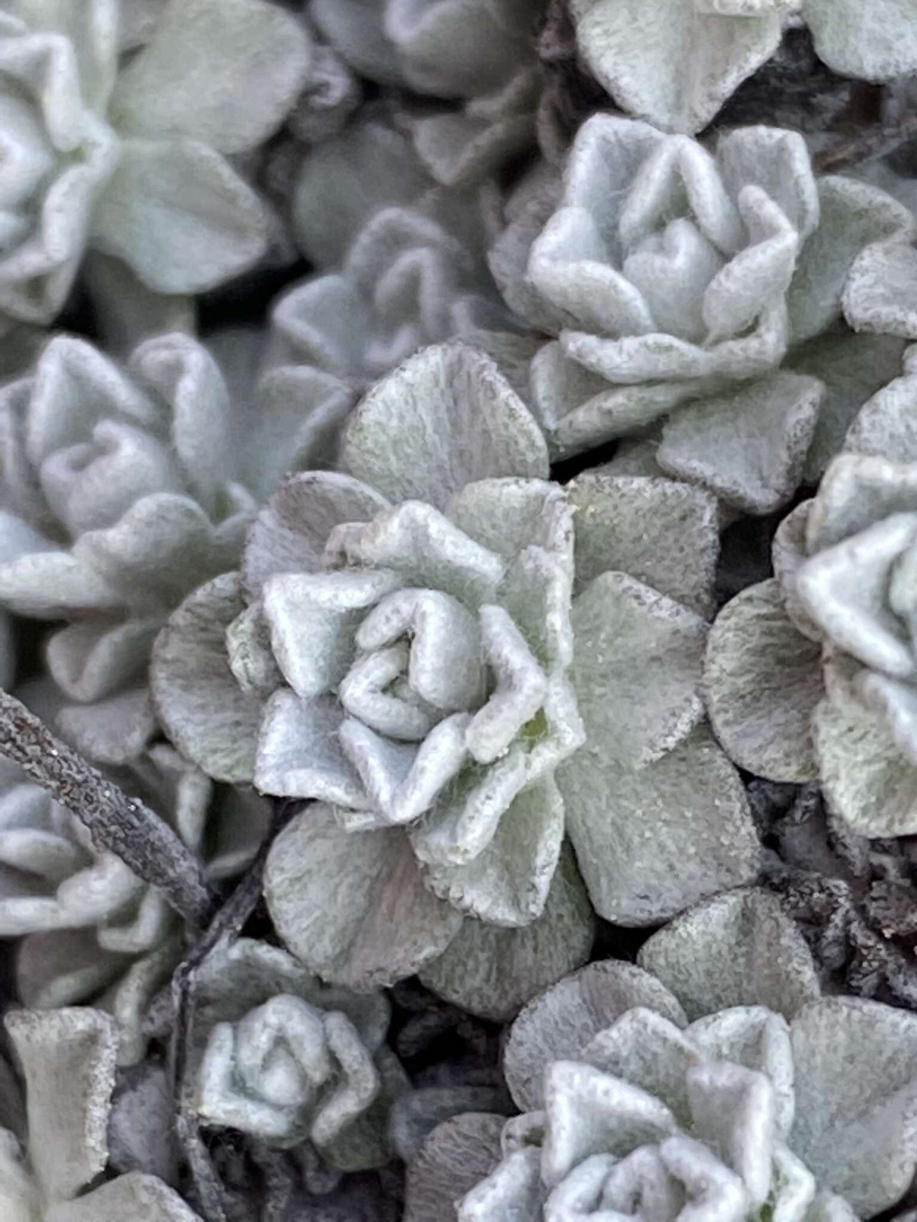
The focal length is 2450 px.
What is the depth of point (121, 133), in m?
0.09
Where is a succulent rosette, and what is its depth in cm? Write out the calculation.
Location: (465, 691)
Edge pixels: (387, 377), (523, 999)
Size in the image = sqrt((523 - 387)**2 + (999 - 377)**2) = 637 px
Actual size ~ 2.0 cm
Distance = focal length * actual size / size in the image = 2450 * 2.0 / 637 = 7.7 cm
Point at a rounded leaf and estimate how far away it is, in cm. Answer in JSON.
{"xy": [207, 683], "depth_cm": 8.1}
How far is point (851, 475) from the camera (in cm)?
6.8
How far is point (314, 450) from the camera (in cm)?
8.6
